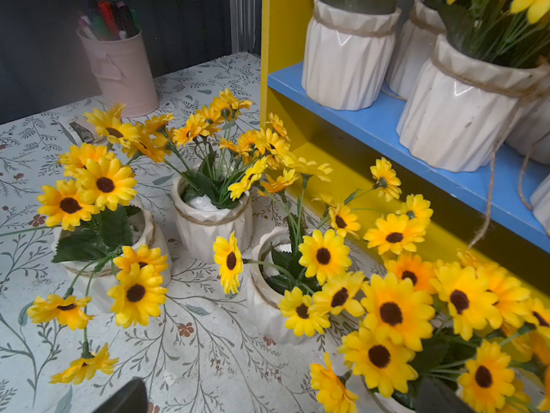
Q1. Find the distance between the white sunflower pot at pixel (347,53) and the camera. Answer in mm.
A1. ~272 millimeters

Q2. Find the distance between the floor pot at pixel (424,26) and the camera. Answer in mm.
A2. ~297 millimeters

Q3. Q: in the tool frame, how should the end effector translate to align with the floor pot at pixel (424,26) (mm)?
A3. 145 millimeters to the right and 143 millimeters up

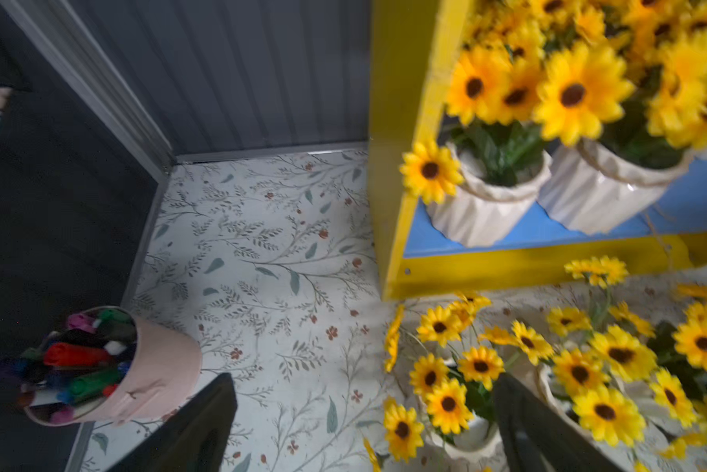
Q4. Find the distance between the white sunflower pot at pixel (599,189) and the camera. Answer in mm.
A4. ~236 millimeters

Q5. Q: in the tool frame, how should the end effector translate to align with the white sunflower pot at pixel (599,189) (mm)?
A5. 212 millimeters to the right and 16 millimeters up

